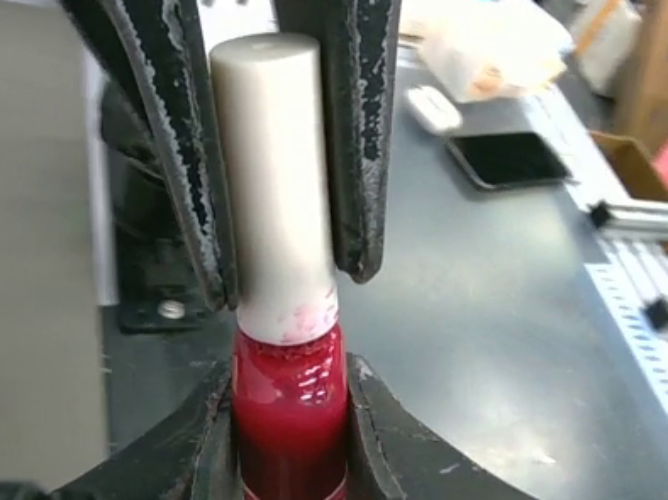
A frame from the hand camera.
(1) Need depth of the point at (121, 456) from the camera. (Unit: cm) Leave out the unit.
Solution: 8.8
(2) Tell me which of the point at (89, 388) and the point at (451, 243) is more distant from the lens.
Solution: point at (451, 243)
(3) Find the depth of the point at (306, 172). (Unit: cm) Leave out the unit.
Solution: 8.9
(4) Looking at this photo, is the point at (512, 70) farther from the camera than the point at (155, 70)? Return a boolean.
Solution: True
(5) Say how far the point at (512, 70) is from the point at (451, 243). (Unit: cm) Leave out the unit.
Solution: 26.2
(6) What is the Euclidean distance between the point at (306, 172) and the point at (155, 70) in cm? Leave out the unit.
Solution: 2.3
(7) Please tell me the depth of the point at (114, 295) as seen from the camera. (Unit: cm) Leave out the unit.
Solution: 44.5
